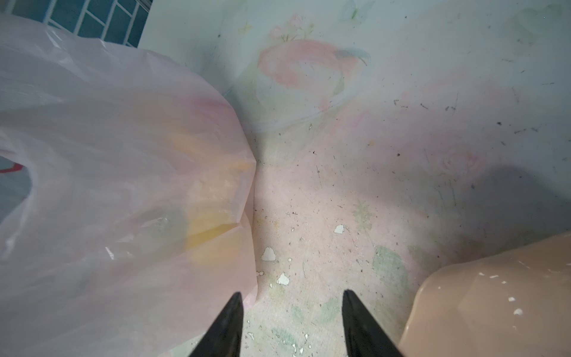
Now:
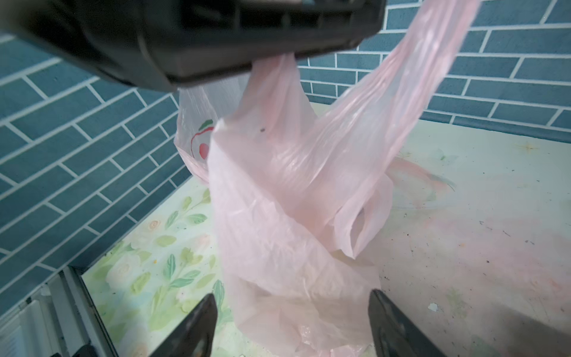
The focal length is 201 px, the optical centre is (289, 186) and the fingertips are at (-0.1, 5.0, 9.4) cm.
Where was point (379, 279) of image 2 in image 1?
[287, 217]
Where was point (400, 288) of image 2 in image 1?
[307, 220]
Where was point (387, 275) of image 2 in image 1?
[294, 210]
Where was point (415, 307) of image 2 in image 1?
[322, 235]
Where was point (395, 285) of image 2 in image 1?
[302, 217]
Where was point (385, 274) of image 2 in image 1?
[293, 209]
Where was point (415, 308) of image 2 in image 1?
[322, 236]
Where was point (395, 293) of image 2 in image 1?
[303, 226]
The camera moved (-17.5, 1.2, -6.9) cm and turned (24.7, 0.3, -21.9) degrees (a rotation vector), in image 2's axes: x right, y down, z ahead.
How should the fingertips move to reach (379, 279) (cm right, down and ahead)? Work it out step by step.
Match in image 1: (287, 217)
Lens distortion: small
With the camera's turn undone = (287, 217) rotated by (-24.7, -0.3, 21.9) degrees = (253, 312)
Disparity in x = 253 - 379 = -126 px
Pixels from centre = 253 - 289 = -36 px
Depth = (focal length * move right - pixels from centre * move ahead) / disparity = (201 * (-17.5) - (-36) * (-6.9)) / (-126) = (-3517.5 - 248.4) / (-126) = -3765.9 / (-126) = 29.9 cm
Right of the camera ≈ 13.3 cm
Down from the camera ≈ 12.9 cm
Offset = (right, down, depth) - fingertips = (13.3, 12.9, 29.9) - (-0.1, 5.0, 9.4) = (13.4, 7.9, 20.5) cm
Would closing now pinch that exact spot? no
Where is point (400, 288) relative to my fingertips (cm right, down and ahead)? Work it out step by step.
Match in image 1: (307, 220)
Lens distortion: small
With the camera's turn undone = (307, 220) rotated by (-24.7, -0.3, 21.9) degrees = (274, 326)
Disparity in x = 274 - 400 = -126 px
Pixels from centre = 274 - 289 = -15 px
Depth = (focal length * move right - pixels from centre * move ahead) / disparity = (201 * (-17.5) - (-15) * (-6.9)) / (-126) = (-3517.5 - 103.5) / (-126) = -3621 / (-126) = 28.7 cm
Right of the camera ≈ 15.7 cm
Down from the camera ≈ 13.7 cm
Offset = (right, down, depth) - fingertips = (15.7, 13.7, 28.7) - (-0.1, 5.0, 9.4) = (15.8, 8.7, 19.3) cm
Would closing now pinch that exact spot? no
